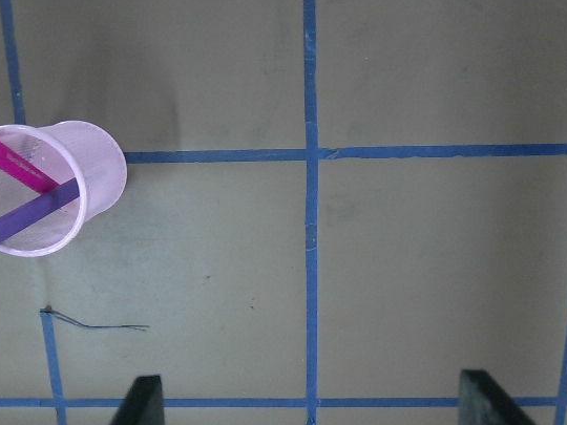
I'd like the distance from the camera to pixel (426, 355). (Unit: cm)
~45.8cm.
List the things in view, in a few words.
Pink cup, pink and purple sticks, dark thread, blue lines, gripper fingertips
The cup @ (103, 174): more than 20cm from the lens or not?
Yes.
Roughly how far is the cup @ (103, 174) from pixel (426, 355) in the actual scene? (Unit: cm)
~32.6cm.
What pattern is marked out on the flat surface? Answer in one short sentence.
Blue lines cross it to form a grid of large rectangles.
Any idea how far pixel (485, 42) is from pixel (338, 61)? (Unit: cm)
~11.7cm.
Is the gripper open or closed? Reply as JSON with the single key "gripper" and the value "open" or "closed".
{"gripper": "open"}
